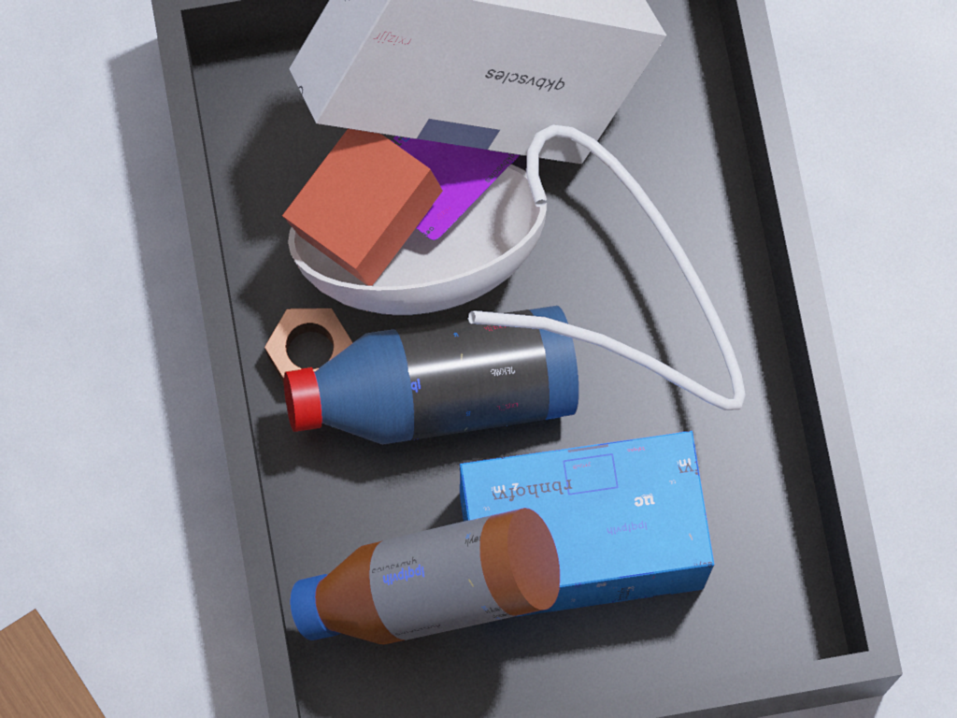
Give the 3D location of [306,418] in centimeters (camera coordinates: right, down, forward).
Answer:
(-8.4, 2.9, 174.6)

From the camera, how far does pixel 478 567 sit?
5.435 feet

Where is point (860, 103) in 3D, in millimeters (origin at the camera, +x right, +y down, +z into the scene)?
(197, -132, 1846)

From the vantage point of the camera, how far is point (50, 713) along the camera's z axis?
5.659ft

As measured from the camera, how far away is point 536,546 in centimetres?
167.5

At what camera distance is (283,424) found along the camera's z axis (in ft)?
5.91

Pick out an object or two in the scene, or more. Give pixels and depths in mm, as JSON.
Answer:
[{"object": "block", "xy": [364, 203], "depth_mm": 1735}]

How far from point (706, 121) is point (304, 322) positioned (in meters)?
0.23

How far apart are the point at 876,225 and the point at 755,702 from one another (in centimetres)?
27.1

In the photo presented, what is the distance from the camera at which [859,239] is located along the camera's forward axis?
1829mm

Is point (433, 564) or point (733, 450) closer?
point (433, 564)

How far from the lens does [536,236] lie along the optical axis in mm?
1750

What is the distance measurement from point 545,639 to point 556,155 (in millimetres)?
241

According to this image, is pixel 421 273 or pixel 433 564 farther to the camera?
pixel 421 273

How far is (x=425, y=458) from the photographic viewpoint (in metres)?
1.80

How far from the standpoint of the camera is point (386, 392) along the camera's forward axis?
1738 millimetres

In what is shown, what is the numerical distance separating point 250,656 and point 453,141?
27.4cm

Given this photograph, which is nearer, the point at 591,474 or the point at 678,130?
the point at 591,474
